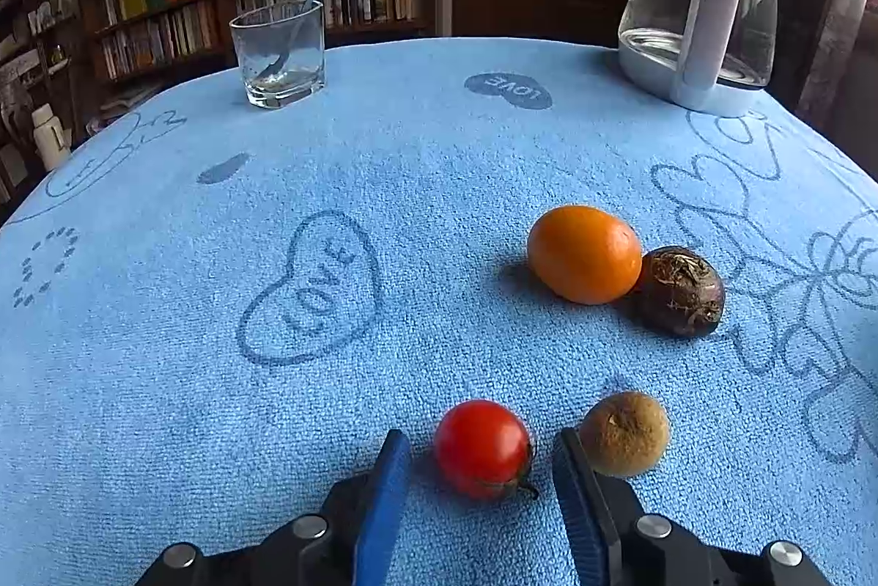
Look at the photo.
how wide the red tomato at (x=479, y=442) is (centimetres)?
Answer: Approximately 2.5cm.
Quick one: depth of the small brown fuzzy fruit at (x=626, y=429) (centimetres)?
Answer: Approximately 11.7cm.
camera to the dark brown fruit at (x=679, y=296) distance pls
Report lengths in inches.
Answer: Approximately 6.0in.
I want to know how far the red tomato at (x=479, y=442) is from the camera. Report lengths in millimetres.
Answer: Approximately 110mm.
